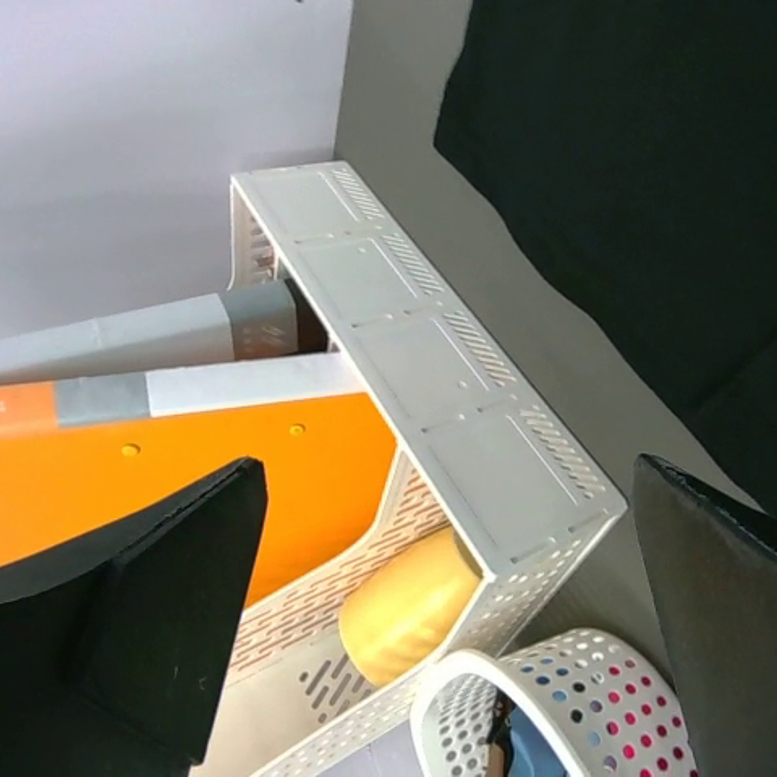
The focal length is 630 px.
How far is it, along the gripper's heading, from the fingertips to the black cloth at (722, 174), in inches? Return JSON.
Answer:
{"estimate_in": 5.1}
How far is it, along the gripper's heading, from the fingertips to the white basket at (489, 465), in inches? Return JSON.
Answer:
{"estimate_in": 3.8}
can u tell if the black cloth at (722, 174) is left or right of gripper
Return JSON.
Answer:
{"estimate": "right"}
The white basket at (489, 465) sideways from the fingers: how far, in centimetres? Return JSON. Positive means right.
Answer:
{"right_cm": 2.2}
